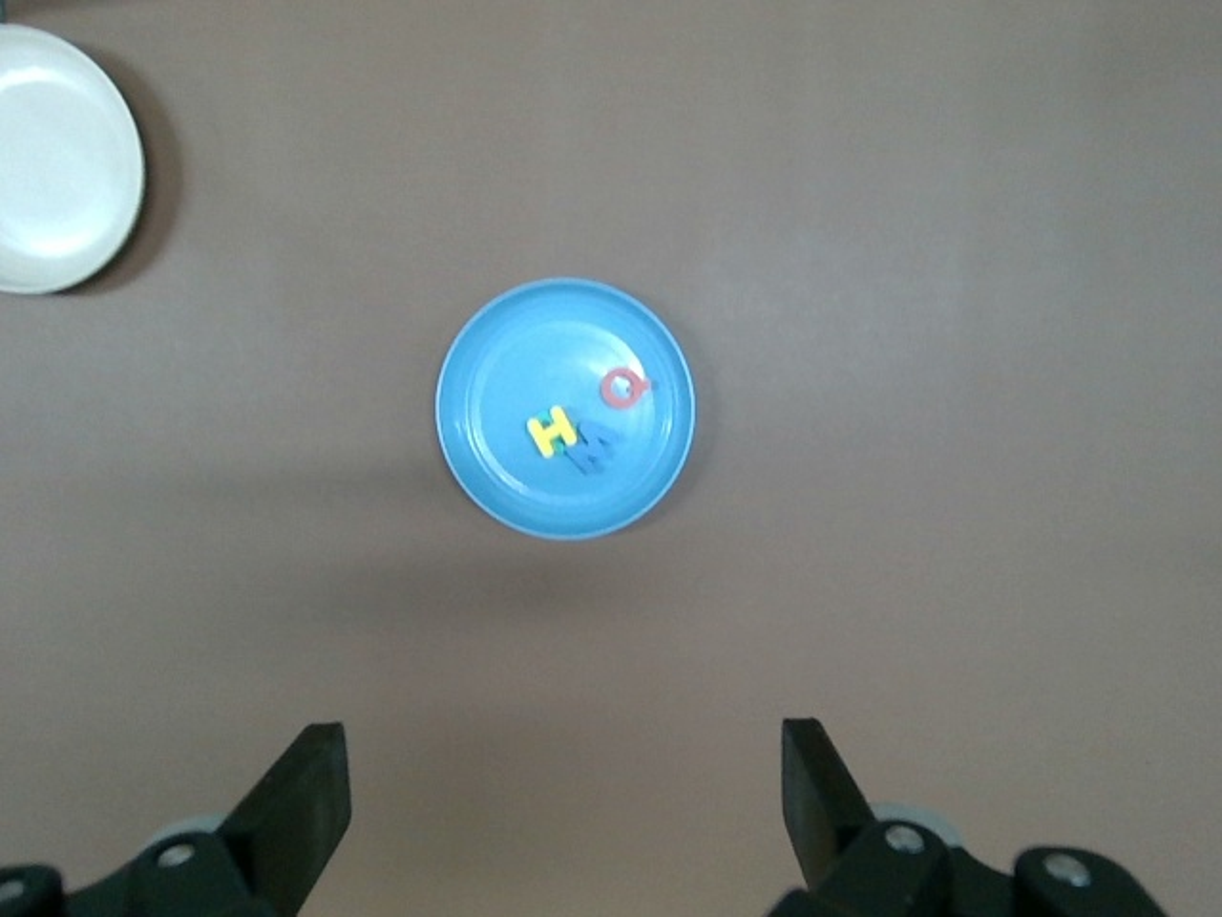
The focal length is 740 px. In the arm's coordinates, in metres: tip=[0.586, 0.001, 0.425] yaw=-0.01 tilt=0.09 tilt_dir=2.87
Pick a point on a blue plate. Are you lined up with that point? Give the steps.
Blue plate: pixel (566, 396)
Where the gripper would land: (642, 488)
Error right in the picture: about -0.060 m
Error up in the picture: about 0.071 m
Picture right, in the arm's axes = (cos(yaw), sin(yaw)) = (cos(-0.01), sin(-0.01)) = (1.000, -0.010)
Picture up, in the arm's axes = (-sin(yaw), cos(yaw)) = (0.010, 1.000)
Move = error right * picture right + error up * picture up = -0.060 * (1.000, -0.010) + 0.071 * (0.010, 1.000) = (-0.059, 0.072) m
New position = tip + move = (0.586, 0.001) + (-0.059, 0.072) = (0.527, 0.073) m
Length of the move = sqrt((-0.059)^2 + 0.072^2) = 0.093 m
Lined up (within 0.02 m)? 0.093 >= 0.02, so no
